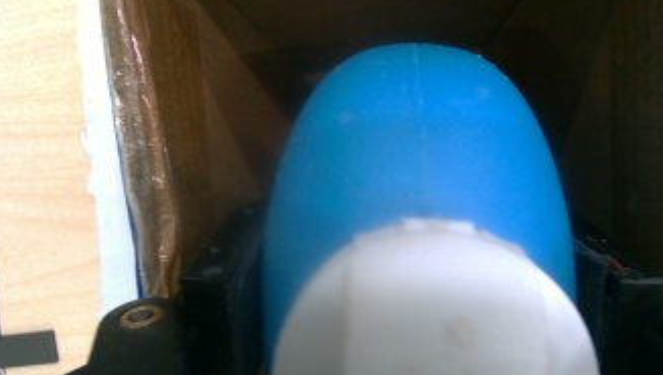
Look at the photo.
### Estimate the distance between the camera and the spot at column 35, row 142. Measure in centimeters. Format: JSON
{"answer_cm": 28.2}

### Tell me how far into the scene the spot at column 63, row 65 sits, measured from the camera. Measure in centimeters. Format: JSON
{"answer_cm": 27.6}

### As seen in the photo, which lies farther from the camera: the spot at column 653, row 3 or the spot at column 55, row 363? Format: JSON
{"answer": "spot at column 55, row 363"}

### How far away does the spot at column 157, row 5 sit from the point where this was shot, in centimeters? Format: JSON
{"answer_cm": 8.7}

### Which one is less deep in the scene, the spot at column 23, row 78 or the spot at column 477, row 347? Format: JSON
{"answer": "spot at column 477, row 347"}

